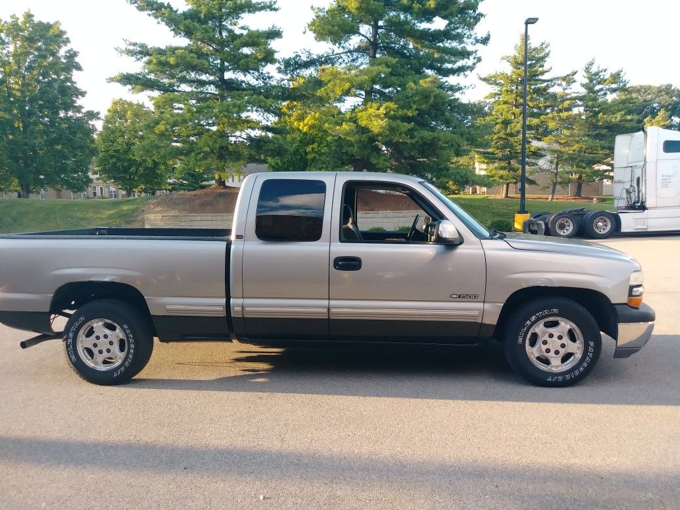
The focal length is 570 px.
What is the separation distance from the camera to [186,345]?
688cm

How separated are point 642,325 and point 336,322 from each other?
2721 millimetres

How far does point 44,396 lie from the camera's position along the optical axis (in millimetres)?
5078

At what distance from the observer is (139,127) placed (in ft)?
73.9

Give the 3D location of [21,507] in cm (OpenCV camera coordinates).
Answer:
(-180, 143, 321)

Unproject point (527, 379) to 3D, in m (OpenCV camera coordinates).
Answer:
(1.71, 1.13, 5.16)

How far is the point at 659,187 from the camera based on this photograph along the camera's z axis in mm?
20391

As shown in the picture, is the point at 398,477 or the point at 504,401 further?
the point at 504,401

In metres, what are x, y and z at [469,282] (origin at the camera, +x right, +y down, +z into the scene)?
(1.16, 0.25, 5.05)

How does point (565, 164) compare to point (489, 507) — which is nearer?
point (489, 507)

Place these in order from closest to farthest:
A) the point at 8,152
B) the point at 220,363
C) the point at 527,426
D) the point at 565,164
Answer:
1. the point at 527,426
2. the point at 220,363
3. the point at 8,152
4. the point at 565,164

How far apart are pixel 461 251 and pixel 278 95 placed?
18.7 m

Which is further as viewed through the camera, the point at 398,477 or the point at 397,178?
the point at 397,178

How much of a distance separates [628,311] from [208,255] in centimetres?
380

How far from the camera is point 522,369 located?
5.11 metres

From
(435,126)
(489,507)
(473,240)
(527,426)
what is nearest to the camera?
(489,507)

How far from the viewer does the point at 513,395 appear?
4969 millimetres

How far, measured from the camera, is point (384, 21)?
22703 mm

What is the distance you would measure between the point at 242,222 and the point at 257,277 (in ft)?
1.74

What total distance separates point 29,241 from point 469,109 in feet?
72.3

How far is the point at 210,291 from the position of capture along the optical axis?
5.19 m

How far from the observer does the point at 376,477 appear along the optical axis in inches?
138

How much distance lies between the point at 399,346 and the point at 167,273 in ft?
7.39
